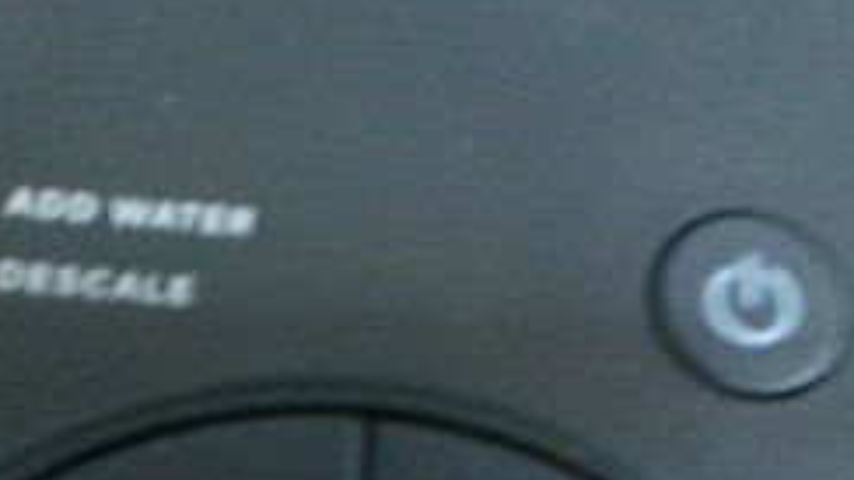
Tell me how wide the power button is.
1.2 cm
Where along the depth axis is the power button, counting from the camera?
6.7 cm
